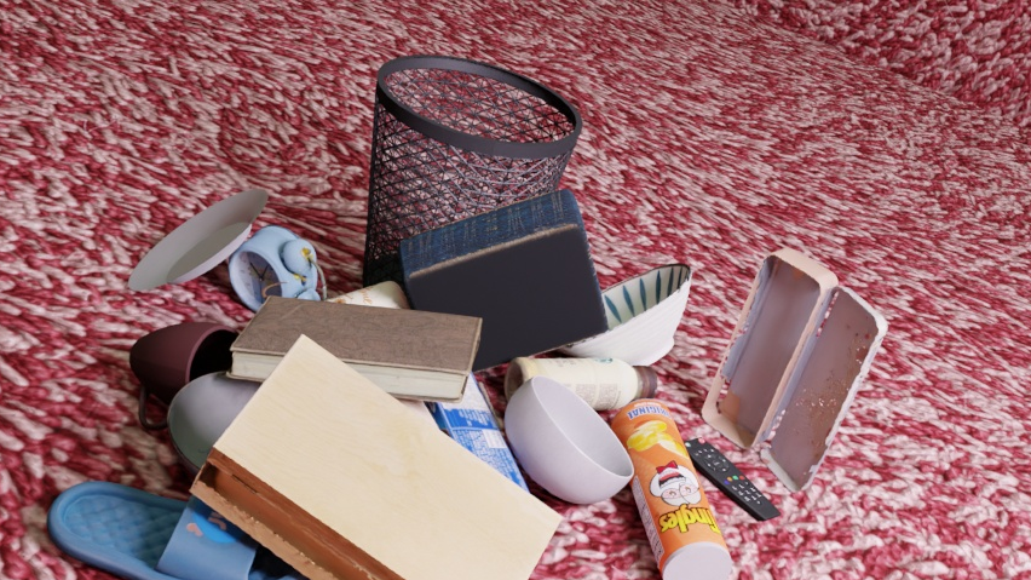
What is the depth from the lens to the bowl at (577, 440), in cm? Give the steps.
Opposite edges: (515, 391), (611, 496)
Actual size parallel to the image plane ≈ 13.4 cm
Size in pixels = √((611 − 515)² + (496 − 391)²) = 142 px
Focal length ≈ 1110 px
Distance from the camera = focal length × actual size ÷ size in pixels = 1110 × 13.4 ÷ 142 = 104.7 cm
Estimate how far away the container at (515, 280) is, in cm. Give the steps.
Opposite edges: (409, 304), (590, 248)
Actual size parallel to the image plane ≈ 19.2 cm
Size in pixels = √((590 − 409)² + (304 − 248)²) = 189 px
Distance from the camera = focal length × actual size ÷ size in pixels = 1110 × 19.2 ÷ 189 = 112.8 cm
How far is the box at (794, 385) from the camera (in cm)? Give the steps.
Opposite edges: (832, 274), (742, 448)
Actual size parallel to the image plane ≈ 19.8 cm
Size in pixels = √((832 − 742)² + (448 − 274)²) = 196 px
Distance from the camera = focal length × actual size ÷ size in pixels = 1110 × 19.8 ÷ 196 = 112.1 cm
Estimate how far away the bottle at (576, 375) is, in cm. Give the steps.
Opposite edges: (505, 381), (656, 387)
Actual size parallel to the image plane ≈ 15.9 cm
Size in pixels = √((656 − 505)² + (387 − 381)²) = 151 px
Distance from the camera = focal length × actual size ÷ size in pixels = 1110 × 15.9 ÷ 151 = 116.9 cm
